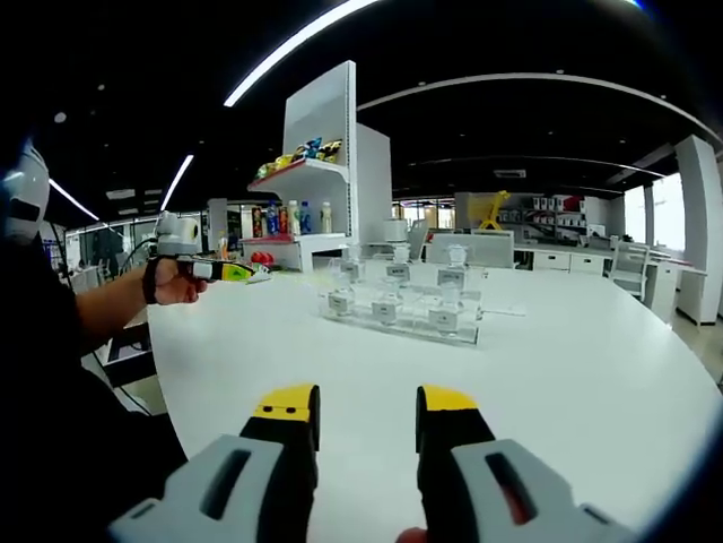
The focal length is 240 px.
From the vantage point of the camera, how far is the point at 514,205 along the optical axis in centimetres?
474.8

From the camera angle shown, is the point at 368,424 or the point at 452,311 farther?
the point at 452,311

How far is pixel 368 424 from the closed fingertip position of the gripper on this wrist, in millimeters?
126

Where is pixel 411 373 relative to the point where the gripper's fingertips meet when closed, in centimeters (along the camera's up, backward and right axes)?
(-8.0, -16.6, 4.3)

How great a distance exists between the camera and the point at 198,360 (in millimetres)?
297

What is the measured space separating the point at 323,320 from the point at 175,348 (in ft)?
1.056

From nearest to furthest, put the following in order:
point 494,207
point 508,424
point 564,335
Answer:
point 508,424 → point 564,335 → point 494,207

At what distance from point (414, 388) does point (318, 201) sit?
1.286 metres

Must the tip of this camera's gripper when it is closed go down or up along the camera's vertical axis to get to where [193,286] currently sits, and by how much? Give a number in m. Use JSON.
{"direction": "up", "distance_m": 0.030}

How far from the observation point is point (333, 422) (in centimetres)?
20.8

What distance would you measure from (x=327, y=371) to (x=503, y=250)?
1.057 metres

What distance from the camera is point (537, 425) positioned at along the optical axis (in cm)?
15.9

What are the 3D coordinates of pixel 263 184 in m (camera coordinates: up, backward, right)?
(0.553, -1.328, -0.677)

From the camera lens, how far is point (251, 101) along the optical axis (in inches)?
90.73

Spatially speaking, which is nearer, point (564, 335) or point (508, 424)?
point (508, 424)

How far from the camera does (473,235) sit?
1140 millimetres

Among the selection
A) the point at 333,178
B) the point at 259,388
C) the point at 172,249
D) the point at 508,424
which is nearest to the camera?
the point at 508,424

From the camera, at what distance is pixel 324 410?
22.7 cm

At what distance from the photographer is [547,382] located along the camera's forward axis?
0.220m

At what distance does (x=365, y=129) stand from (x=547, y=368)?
3.709 meters

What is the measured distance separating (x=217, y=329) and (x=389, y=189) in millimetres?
3652

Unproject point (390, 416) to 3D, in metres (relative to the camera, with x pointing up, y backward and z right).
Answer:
(-0.151, -0.216, 0.021)

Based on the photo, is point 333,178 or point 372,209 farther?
point 372,209

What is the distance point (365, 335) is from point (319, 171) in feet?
3.202

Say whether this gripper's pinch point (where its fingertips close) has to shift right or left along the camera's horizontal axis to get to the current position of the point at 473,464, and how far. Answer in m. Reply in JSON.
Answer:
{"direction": "right", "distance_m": 0.018}

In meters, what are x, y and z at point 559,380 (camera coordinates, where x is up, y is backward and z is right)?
(-0.144, -0.216, 0.251)

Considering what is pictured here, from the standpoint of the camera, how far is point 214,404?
20.8cm
